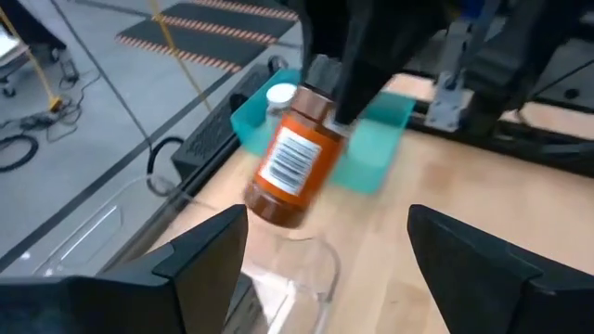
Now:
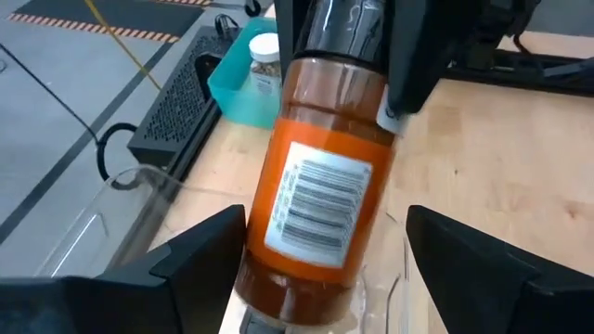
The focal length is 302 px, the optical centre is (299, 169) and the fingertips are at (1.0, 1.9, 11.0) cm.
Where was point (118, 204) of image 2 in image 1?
[138, 201]
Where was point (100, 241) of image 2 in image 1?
[115, 229]
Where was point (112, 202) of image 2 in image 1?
[134, 199]
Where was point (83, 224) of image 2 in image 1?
[106, 211]
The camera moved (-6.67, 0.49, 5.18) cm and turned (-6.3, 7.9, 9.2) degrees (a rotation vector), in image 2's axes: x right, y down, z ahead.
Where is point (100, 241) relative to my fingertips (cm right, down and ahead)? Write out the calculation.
Match in image 1: (115, 229)
Lens distortion: small
Corrected for the turn = (115, 229) rotated by (6.3, -7.9, -9.2) degrees = (68, 233)
Disparity in x = 68 - 100 = -32 px
Pixels from centre = 68 - 299 = -231 px
Depth = (focal length · move right - pixels from centre · move ahead) / disparity = (302 · (-6.67) - (-231) · 5.18) / (-32) = (-2014.34 - (-1196.58)) / (-32) = -817.76 / (-32) = 25.6 cm
Right of the camera ≈ -17.1 cm
Down from the camera ≈ 6.2 cm
From the fingertips = (right, down, depth) - fingertips = (-17.1, 6.2, 25.6) - (1.0, 1.9, 11.0) = (-18.1, 4.3, 14.6) cm
Between the fingers? no
